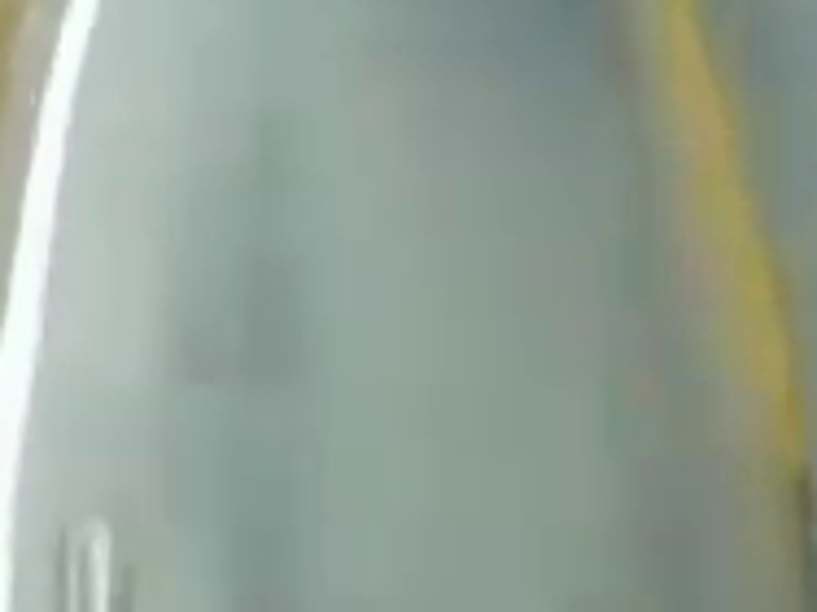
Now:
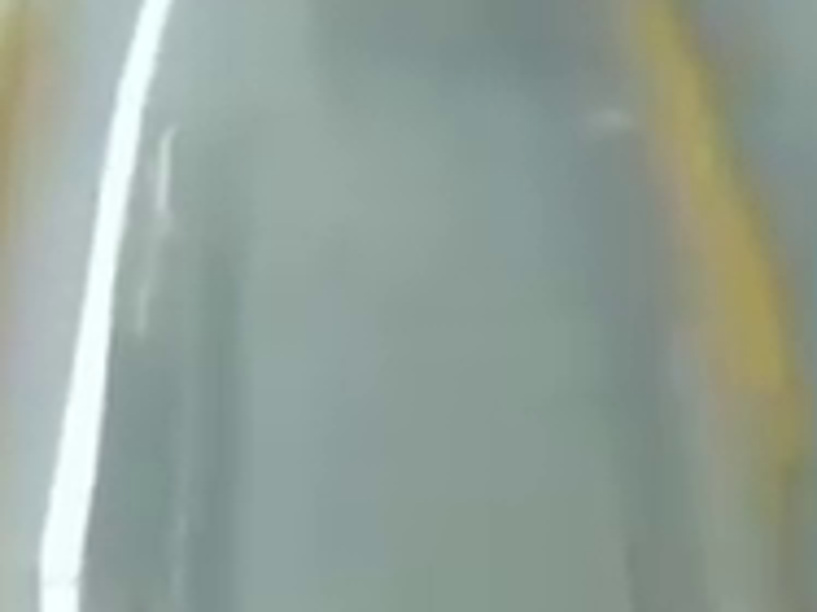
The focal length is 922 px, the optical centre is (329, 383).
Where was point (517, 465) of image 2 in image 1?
out of view
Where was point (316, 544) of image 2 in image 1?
out of view
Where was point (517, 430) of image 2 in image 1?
out of view
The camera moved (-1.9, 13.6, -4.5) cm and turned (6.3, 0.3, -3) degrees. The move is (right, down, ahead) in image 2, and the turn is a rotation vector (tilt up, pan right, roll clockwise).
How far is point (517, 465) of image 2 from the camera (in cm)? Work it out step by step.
Match in image 1: out of view, so can't triangulate
Depth: about 21.4 cm
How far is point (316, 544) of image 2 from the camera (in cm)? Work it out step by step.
Match in image 1: out of view, so can't triangulate
Depth: about 20.9 cm
